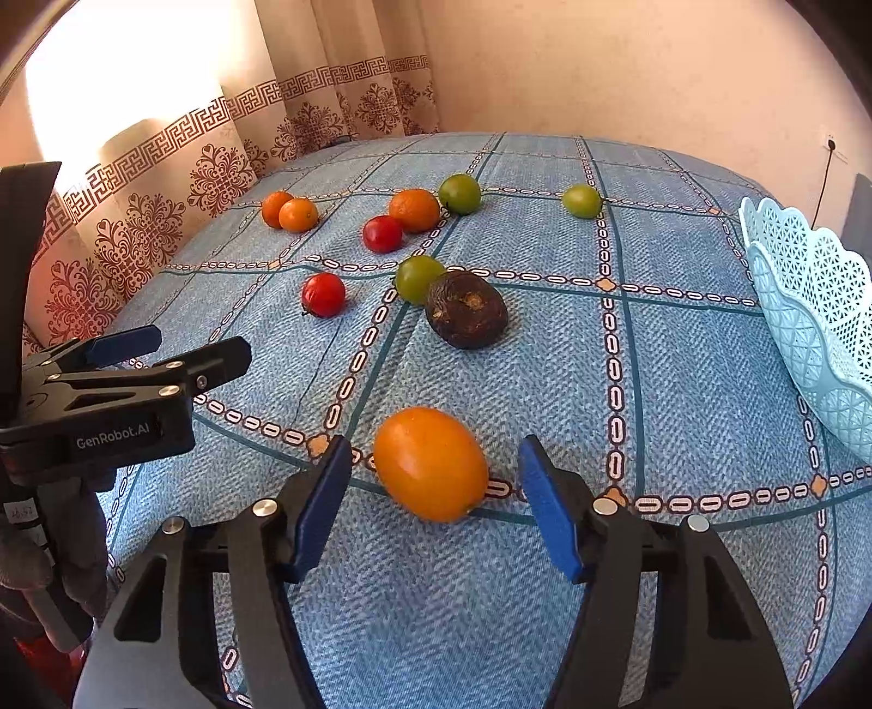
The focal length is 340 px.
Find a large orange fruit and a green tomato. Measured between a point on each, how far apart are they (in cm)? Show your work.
Large orange fruit: pixel (271, 205), depth ≈ 28.4 cm
Green tomato: pixel (416, 271), depth ≈ 17.8 cm
Difference in the image plane ≈ 18.7 cm
Depth difference = 28.4 - 17.8 = 10.6 cm
Distance = √(difference in the image plane² + depth difference²) = √(18.7² + 10.6²) = 21.5 cm
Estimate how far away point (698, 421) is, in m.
0.117
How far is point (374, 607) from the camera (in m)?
0.096
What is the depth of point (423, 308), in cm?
19.4
